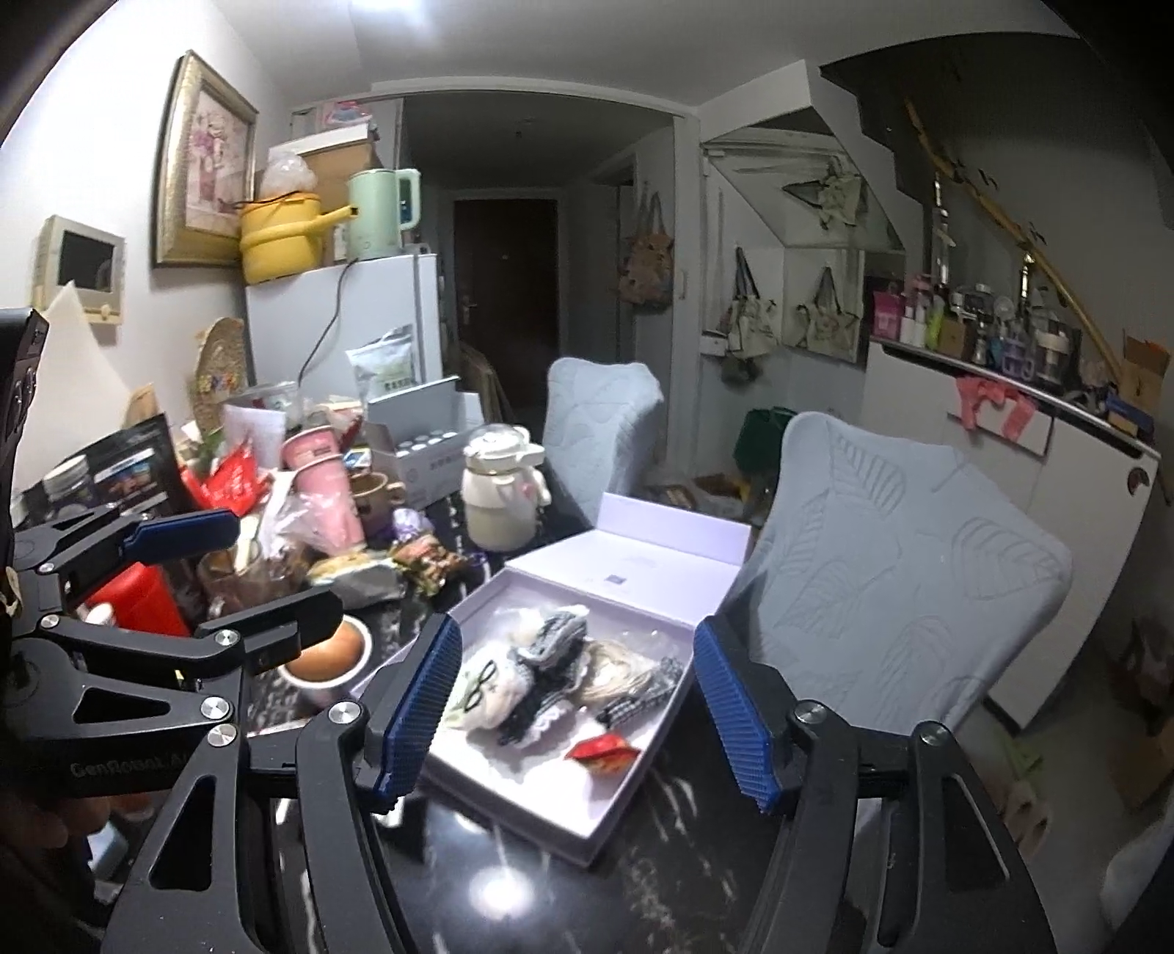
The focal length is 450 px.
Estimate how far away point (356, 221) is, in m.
0.86
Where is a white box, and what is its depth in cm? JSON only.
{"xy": [430, 472], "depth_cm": 71.9}
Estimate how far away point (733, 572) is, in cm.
54.7
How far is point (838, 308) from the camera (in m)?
2.02
